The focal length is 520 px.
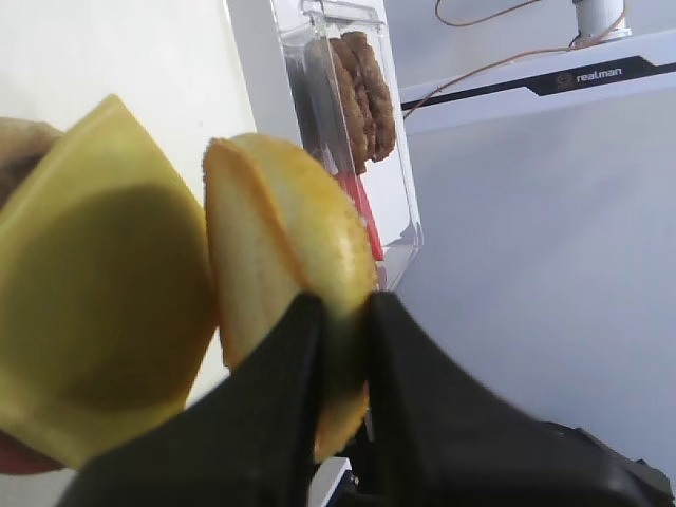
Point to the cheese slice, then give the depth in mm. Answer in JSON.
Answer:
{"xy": [100, 275], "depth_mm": 143}

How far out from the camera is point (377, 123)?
336 millimetres

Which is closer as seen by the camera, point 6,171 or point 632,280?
point 6,171

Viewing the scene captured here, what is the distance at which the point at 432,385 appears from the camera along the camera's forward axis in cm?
7.7

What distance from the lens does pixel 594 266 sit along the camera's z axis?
147.1 centimetres

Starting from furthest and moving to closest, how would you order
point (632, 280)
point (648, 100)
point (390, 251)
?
point (632, 280), point (648, 100), point (390, 251)

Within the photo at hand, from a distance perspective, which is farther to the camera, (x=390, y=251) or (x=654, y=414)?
(x=654, y=414)

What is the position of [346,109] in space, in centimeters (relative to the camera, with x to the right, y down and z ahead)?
(0.4, -7.0, 30.2)

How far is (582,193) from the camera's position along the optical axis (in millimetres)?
1428

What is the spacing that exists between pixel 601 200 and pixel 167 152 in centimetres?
142.3

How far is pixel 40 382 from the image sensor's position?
0.408 ft

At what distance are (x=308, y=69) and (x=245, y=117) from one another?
4.7cm

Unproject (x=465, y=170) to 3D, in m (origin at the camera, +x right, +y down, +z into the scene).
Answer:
(0.370, -0.172, 1.525)

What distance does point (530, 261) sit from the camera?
1.53 m

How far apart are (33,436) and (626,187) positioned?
1522mm

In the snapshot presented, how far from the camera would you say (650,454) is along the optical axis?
61.34 inches

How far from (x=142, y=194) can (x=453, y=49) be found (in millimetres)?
1348

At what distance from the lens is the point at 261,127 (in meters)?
0.30
